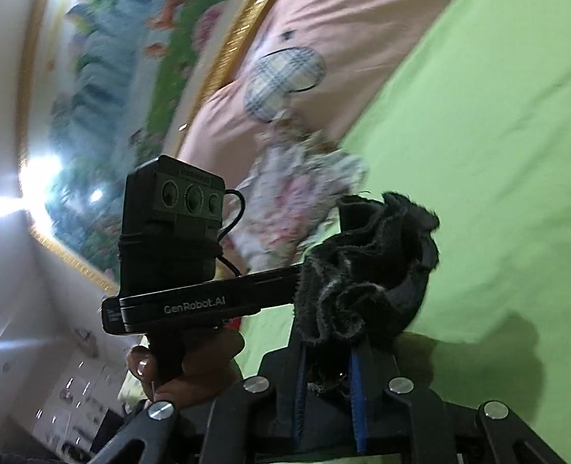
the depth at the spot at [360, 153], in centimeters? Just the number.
61.2

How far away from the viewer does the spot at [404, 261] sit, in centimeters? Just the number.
11.5

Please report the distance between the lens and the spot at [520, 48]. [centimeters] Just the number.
24.5

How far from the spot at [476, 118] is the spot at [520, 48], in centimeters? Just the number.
11.8

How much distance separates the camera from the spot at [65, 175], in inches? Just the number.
48.2

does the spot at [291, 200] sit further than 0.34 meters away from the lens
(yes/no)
yes

